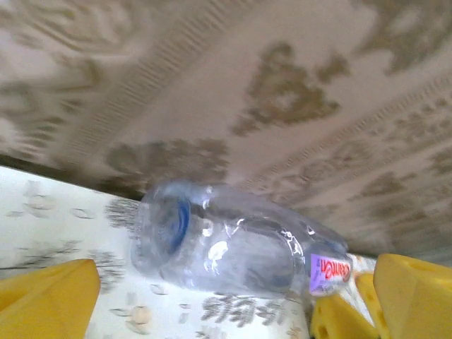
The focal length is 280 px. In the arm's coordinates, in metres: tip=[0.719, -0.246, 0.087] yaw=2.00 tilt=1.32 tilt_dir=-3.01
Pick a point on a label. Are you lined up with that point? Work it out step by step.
Label: at (330, 272)
Where the gripper would land, going straight down: (137, 304)
Error right in the image ≈ 0.104 m
Error up in the image ≈ 0.030 m
Image right, in the arm's axes = (cos(yaw), sin(yaw)) = (cos(2.00), sin(2.00)) = (-0.416, 0.909)
Image up, in the arm's axes = (-sin(yaw), cos(yaw)) = (-0.909, -0.416)
Move = error right · image right + error up · image up = 0.104 · (-0.416, 0.909) + 0.030 · (-0.909, -0.416) = (-0.071, 0.082) m
Target = tip + move = (0.719, -0.246) + (-0.071, 0.082) = (0.648, -0.164) m
Length of the move = √((-0.071)² + 0.082²) = 0.108 m
Lined up (within 0.02 m)? 0.108 ≥ 0.02, so no
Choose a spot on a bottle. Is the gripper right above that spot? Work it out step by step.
Bottle: at (297, 258)
Where the gripper would land, going straight down: (137, 304)
Error right in the image ≈ 0.080 m
Error up in the image ≈ 0.035 m
Image right, in the arm's axes = (cos(yaw), sin(yaw)) = (cos(2.00), sin(2.00)) = (-0.416, 0.909)
Image up, in the arm's axes = (-sin(yaw), cos(yaw)) = (-0.909, -0.416)
Move = error right · image right + error up · image up = 0.080 · (-0.416, 0.909) + 0.035 · (-0.909, -0.416) = (-0.065, 0.058) m
Target = tip + move = (0.719, -0.246) + (-0.065, 0.058) = (0.654, -0.188) m
Length of the move = √((-0.065)² + 0.058²) = 0.087 m
Lined up (within 0.02 m)? 0.087 ≥ 0.02, so no
